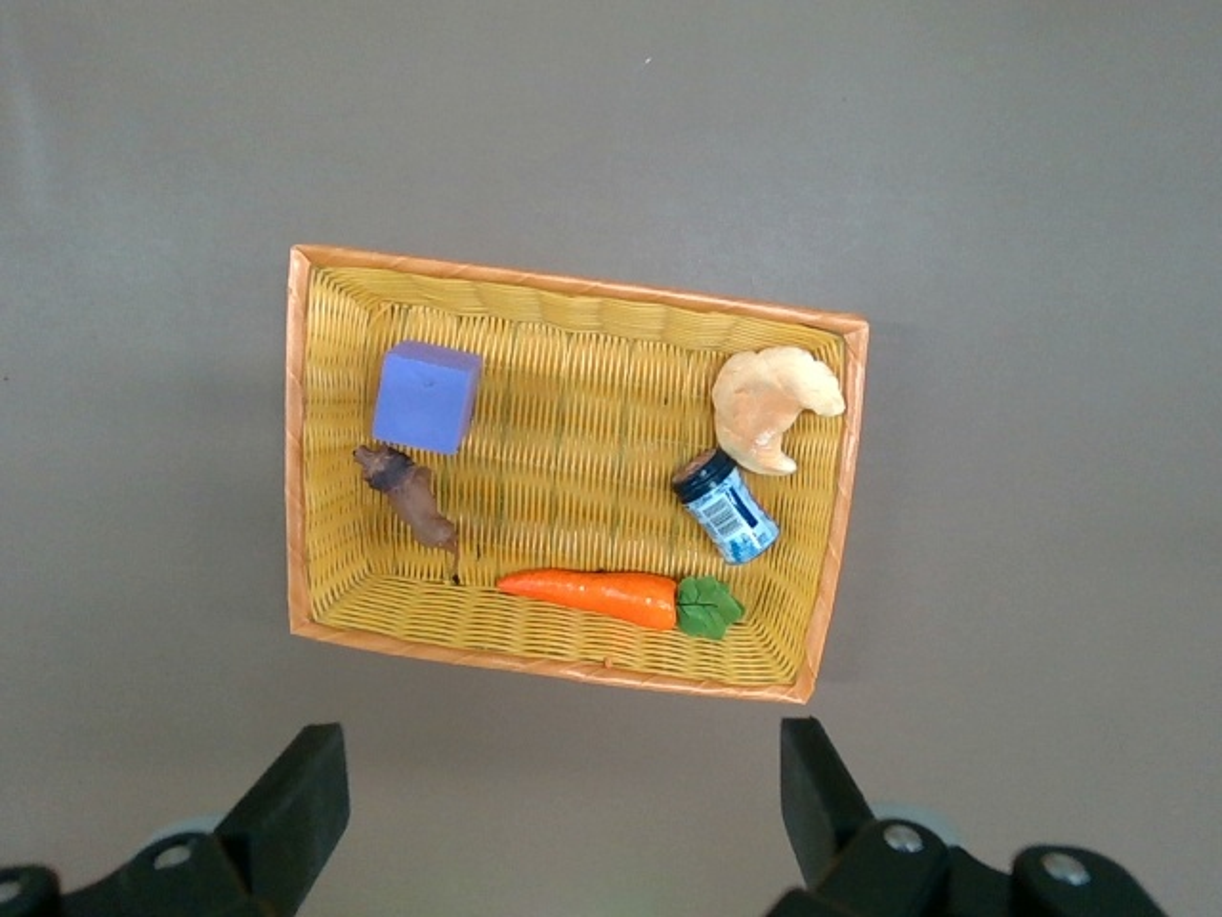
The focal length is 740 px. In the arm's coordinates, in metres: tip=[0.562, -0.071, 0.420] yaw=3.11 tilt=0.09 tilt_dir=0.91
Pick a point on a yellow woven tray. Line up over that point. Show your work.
Yellow woven tray: at (600, 371)
Going straight down, the gripper lands at: (624, 438)
Offset right in the image ≈ -0.018 m
Offset up in the image ≈ 0.051 m
Image right, in the arm's axes = (cos(yaw), sin(yaw)) = (cos(3.11), sin(3.11)) = (-1.000, 0.032)
Image up, in the arm's axes = (-sin(yaw), cos(yaw)) = (-0.032, -1.000)
Move = offset right * image right + offset up * image up = -0.018 * (-1.000, 0.032) + 0.051 * (-0.032, -1.000) = (0.016, -0.052) m
Target = tip + move = (0.562, -0.071) + (0.016, -0.052) = (0.578, -0.123) m
Length of the move = sqrt(0.016^2 + (-0.052)^2) = 0.054 m
Lined up before moving (within 0.02 m)? 0.054 >= 0.02, so no
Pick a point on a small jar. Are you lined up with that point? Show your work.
Small jar: at (711, 486)
Going straight down, the gripper lands at: (624, 438)
Offset right in the image ≈ 0.064 m
Offset up in the image ≈ -0.029 m
Image right, in the arm's axes = (cos(yaw), sin(yaw)) = (cos(3.11), sin(3.11)) = (-1.000, 0.032)
Image up, in the arm's axes = (-sin(yaw), cos(yaw)) = (-0.032, -1.000)
Move = offset right * image right + offset up * image up = 0.064 * (-1.000, 0.032) + (-0.029) * (-0.032, -1.000) = (-0.063, 0.031) m
Target = tip + move = (0.562, -0.071) + (-0.063, 0.031) = (0.499, -0.040) m
Length of the move = sqrt((-0.063)^2 + 0.031^2) = 0.070 m
Lined up (within 0.02 m)? 0.070 >= 0.02, so no
